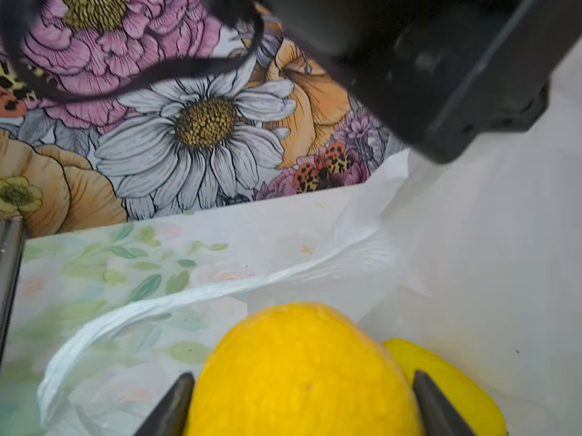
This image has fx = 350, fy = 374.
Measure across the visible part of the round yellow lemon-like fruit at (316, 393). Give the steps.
Real size ≈ 5.0 cm
Edge pixels: (193, 393), (413, 393)
Size in pixels = 413 - 193 = 220 px
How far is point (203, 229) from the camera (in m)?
0.551
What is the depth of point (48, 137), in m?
0.487
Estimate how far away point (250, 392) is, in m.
0.072
